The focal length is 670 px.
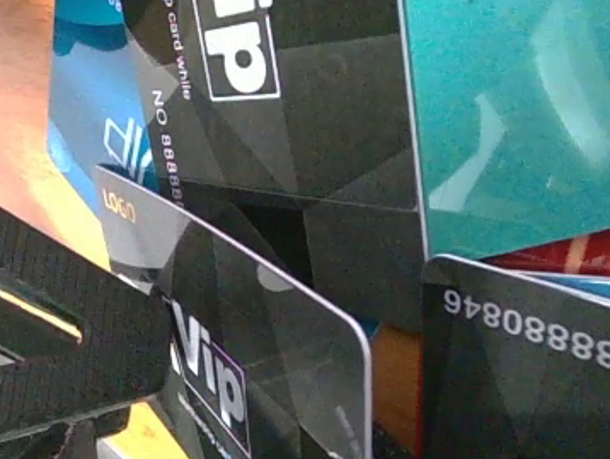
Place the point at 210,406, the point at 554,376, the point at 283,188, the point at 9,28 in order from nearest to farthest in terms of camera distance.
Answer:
the point at 554,376 < the point at 283,188 < the point at 210,406 < the point at 9,28

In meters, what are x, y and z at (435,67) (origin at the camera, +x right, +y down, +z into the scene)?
(0.013, -0.016, 0.069)

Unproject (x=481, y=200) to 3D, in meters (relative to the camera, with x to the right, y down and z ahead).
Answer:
(0.017, -0.003, 0.070)

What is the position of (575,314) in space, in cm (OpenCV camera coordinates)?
(2.5, 0.8, 6.7)

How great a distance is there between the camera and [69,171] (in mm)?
139

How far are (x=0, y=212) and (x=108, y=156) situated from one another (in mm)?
28

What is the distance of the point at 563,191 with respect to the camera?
0.064 m

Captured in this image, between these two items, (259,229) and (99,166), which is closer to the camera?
(259,229)

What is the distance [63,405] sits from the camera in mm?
97

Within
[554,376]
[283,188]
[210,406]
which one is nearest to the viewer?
[554,376]

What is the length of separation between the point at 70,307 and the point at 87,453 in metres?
0.022

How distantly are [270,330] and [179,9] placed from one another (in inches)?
1.87

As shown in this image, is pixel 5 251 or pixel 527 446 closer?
pixel 527 446

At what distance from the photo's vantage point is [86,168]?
132mm

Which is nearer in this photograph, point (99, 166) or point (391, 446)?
point (391, 446)

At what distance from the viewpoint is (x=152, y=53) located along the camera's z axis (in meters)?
0.103

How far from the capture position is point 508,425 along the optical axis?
3.00 inches

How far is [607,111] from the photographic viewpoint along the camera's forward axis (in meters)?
0.059

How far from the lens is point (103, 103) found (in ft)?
0.394

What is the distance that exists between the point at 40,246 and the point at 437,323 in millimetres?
62

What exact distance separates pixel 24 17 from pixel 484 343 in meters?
0.113

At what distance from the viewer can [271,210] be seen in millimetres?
94
